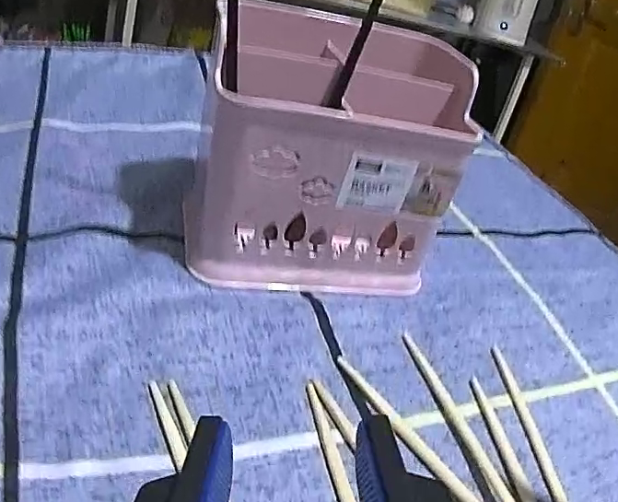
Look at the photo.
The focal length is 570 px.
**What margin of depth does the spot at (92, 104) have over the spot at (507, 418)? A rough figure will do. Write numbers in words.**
eighteen centimetres

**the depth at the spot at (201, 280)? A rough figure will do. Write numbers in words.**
thirty-one centimetres

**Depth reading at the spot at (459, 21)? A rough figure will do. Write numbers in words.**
one hundred thirty-five centimetres

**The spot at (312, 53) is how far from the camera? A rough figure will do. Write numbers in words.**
thirty-four centimetres

